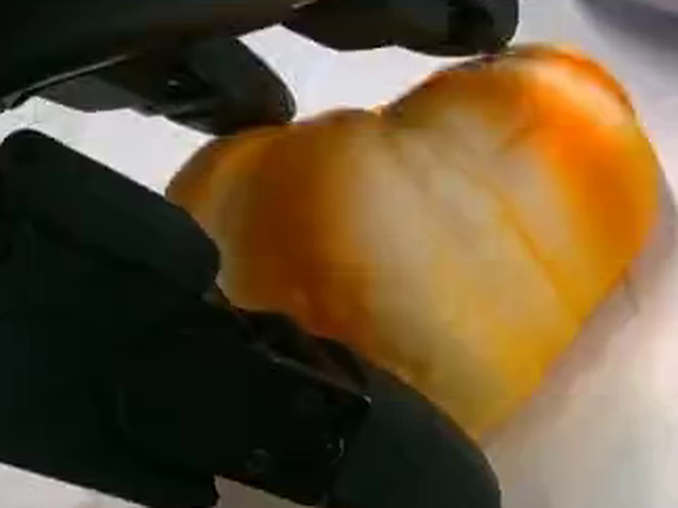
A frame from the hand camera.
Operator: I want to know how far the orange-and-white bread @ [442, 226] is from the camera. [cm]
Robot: The depth is 12.8 cm.
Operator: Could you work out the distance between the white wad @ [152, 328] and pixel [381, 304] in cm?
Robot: I can't spot any white wad.
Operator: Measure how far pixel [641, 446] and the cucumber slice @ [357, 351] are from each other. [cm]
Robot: I don't see the cucumber slice anywhere in the frame.
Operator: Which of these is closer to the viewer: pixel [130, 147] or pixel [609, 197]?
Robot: Pixel [609, 197] is closer to the camera.
